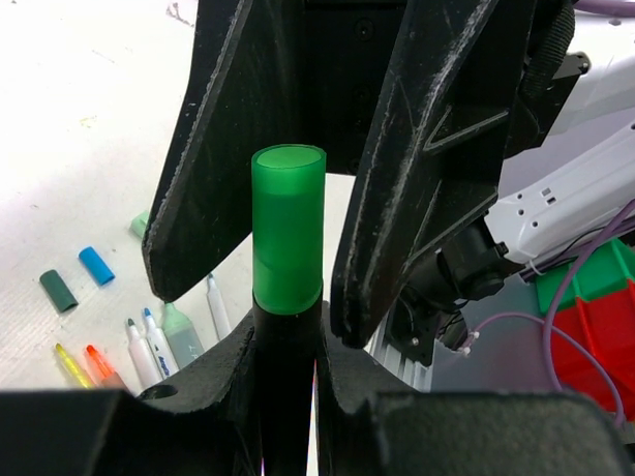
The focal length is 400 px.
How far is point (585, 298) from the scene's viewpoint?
0.669 meters

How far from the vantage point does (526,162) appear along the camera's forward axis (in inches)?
27.20

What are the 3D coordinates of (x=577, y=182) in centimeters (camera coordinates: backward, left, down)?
(-36.9, -24.1, -5.1)

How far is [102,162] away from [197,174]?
0.343m

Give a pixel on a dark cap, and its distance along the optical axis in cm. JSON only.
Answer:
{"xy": [57, 289], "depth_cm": 28.7}

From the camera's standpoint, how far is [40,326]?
0.903 ft

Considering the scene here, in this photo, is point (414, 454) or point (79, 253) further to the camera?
point (79, 253)

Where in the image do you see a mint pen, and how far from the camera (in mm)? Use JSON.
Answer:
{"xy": [179, 333], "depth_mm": 326}

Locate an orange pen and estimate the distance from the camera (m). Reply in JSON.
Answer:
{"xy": [104, 366], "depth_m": 0.280}

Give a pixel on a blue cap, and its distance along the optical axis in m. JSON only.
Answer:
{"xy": [98, 264], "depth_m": 0.314}

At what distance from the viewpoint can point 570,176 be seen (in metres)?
0.375

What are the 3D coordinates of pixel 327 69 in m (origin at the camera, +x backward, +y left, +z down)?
(-0.124, -0.003, -0.052)

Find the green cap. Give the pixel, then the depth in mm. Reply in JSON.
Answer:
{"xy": [289, 230], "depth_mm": 80}

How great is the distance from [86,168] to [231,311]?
0.595ft

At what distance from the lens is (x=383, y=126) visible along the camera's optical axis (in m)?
0.068

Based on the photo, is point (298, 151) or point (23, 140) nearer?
point (298, 151)

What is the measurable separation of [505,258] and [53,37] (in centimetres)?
51.3

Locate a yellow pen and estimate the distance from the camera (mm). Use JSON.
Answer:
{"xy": [71, 364], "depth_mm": 269}

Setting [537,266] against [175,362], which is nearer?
[175,362]

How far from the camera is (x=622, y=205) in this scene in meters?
0.356

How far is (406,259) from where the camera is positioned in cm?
8.3

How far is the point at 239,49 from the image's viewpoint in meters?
0.086

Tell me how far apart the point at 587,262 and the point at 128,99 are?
75.9 centimetres
